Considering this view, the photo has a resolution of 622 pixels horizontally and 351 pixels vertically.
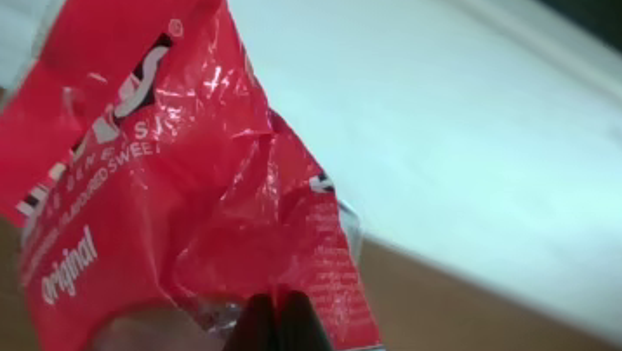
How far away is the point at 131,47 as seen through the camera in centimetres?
12.1

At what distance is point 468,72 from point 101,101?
0.526m

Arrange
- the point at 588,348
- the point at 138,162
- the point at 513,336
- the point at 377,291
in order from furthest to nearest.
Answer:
1. the point at 588,348
2. the point at 513,336
3. the point at 377,291
4. the point at 138,162

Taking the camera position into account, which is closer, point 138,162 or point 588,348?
point 138,162

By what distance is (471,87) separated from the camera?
61.4 cm

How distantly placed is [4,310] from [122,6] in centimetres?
48.9

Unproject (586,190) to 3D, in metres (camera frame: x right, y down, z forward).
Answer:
(0.350, 0.017, 0.739)

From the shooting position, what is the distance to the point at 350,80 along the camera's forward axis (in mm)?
614

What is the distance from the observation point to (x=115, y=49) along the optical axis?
0.123 m

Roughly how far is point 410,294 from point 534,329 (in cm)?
25.1

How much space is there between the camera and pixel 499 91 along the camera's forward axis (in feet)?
2.025

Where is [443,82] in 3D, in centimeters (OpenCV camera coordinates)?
(14.3, -10.1, 61.1)

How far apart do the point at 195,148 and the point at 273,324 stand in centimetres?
4.7

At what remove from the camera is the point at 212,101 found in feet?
0.380

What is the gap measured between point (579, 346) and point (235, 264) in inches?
39.64

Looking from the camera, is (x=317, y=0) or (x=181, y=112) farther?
(x=317, y=0)

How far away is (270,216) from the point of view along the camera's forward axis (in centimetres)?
11.2

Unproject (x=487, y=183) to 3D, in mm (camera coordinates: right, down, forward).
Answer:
(225, 8, 738)

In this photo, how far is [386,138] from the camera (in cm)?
68.0

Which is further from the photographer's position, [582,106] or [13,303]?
[582,106]

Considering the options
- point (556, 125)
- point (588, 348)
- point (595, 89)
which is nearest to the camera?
point (595, 89)

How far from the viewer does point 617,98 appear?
2.029 feet
